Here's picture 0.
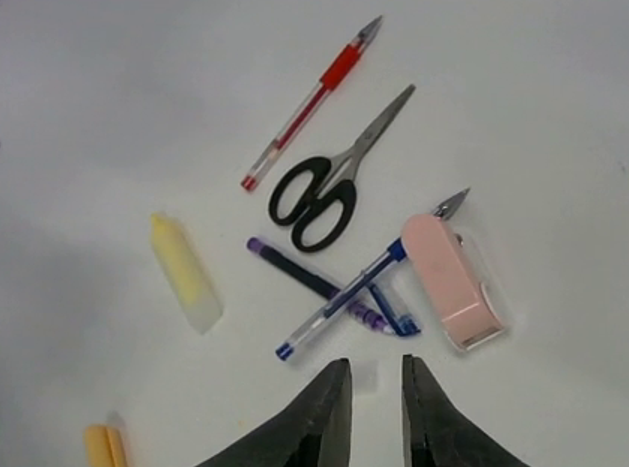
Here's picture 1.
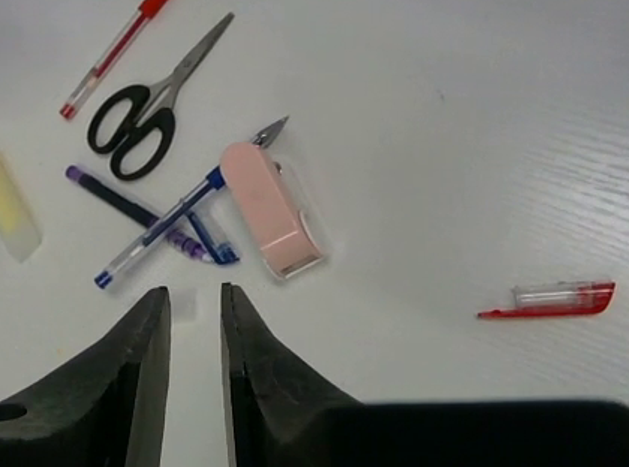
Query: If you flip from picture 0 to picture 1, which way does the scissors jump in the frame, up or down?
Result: Up.
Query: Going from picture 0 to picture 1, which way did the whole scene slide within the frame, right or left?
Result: Left.
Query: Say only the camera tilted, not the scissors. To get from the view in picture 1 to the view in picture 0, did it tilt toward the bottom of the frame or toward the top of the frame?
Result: Toward the top of the frame.
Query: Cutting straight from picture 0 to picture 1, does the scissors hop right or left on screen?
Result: Left.
